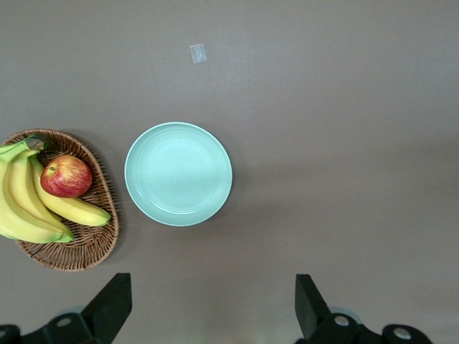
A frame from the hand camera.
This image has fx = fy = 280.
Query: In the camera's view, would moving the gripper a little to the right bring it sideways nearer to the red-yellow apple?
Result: no
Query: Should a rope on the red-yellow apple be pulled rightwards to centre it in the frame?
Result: yes
